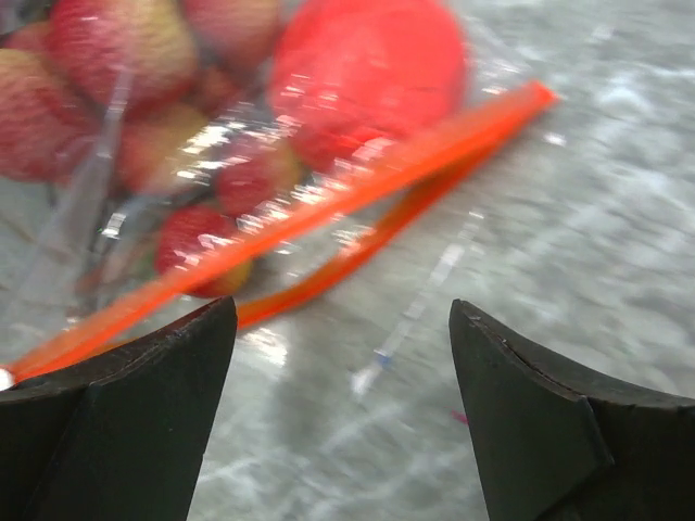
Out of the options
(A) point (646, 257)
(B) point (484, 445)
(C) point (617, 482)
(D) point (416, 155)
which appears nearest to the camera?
(C) point (617, 482)

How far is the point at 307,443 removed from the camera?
0.611 feet

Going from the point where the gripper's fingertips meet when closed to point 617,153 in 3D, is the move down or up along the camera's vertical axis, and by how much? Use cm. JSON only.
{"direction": "up", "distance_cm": 6.5}

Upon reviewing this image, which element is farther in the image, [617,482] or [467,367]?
[467,367]

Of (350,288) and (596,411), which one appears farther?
(350,288)

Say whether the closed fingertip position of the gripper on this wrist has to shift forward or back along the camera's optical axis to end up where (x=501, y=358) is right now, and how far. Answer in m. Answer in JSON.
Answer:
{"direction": "back", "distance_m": 0.053}

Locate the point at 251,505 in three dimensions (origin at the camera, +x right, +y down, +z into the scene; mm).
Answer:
(-46, 108, 186)

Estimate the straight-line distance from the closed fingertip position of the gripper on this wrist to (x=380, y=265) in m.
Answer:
0.048

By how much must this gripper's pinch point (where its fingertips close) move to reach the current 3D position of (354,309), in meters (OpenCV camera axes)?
(0.005, 0.005, 0.042)

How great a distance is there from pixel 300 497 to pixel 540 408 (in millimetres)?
144

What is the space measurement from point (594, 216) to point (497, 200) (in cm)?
4.2

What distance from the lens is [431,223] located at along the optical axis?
0.192m

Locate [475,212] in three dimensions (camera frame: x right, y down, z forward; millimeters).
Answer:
(53, -21, 190)

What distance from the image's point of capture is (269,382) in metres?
0.191

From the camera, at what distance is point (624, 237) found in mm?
182

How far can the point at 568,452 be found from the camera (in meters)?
0.066

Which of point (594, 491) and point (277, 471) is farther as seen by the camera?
point (277, 471)

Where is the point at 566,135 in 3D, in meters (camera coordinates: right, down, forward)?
(0.094, -0.055, 0.190)

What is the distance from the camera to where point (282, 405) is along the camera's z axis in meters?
0.189

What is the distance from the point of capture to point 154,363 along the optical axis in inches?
3.58

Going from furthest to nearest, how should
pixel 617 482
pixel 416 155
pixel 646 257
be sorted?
pixel 646 257 > pixel 416 155 > pixel 617 482

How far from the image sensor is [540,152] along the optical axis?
190mm

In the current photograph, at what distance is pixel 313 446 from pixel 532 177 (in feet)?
0.503

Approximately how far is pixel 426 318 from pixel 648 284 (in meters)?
0.095

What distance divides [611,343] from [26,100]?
246 mm

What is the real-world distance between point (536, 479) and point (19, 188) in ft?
0.847

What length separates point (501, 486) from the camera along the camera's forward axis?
9.6 centimetres
